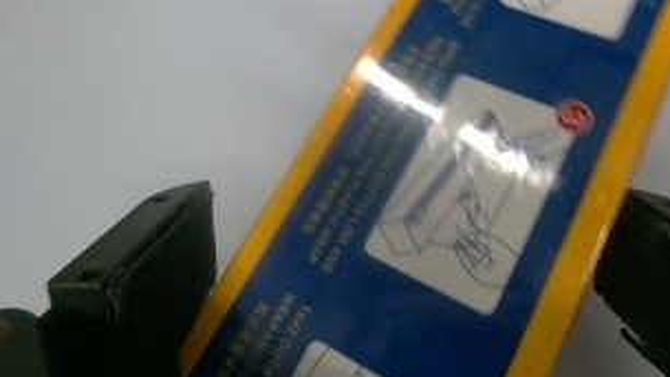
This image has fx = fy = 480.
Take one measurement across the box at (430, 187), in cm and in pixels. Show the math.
Real size ≈ 5.6 cm
Edges: (317, 127), (588, 271)
Size in pixels = sqrt((588 - 317)^2 + (271 - 127)^2) = 307 px
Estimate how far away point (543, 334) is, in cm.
8.6
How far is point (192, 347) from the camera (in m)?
0.080
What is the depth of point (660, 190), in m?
0.130
